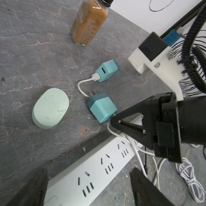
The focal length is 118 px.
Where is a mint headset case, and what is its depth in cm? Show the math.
Pixel: (50, 111)
Endpoints: (38, 99), (62, 117)
Size in the image = √((62 - 38)² + (117 - 99)²) = 30 px
Real size ≈ 4.0 cm
Distance = focal length × real size / size in the image = 118 × 4.0 / 30 = 15.7 cm
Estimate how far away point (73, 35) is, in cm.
27.0
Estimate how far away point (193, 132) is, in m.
0.142
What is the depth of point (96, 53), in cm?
31.0
